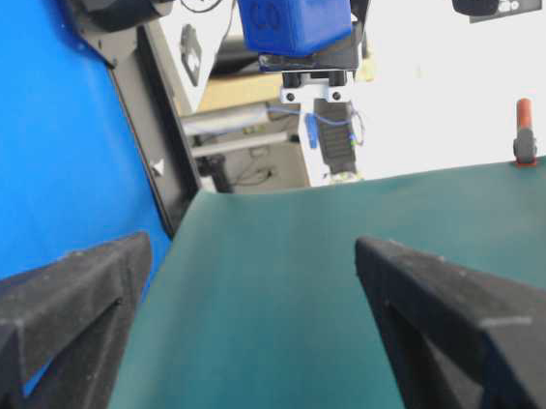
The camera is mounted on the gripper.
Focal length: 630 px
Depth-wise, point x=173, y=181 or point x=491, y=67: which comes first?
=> Point x=173, y=181.
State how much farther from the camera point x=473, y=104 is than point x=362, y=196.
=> 5.1ft.
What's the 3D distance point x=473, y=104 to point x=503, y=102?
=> 0.4ft.
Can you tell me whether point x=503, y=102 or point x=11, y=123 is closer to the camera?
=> Point x=11, y=123.
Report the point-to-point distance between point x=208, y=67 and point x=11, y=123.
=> 2.5ft.
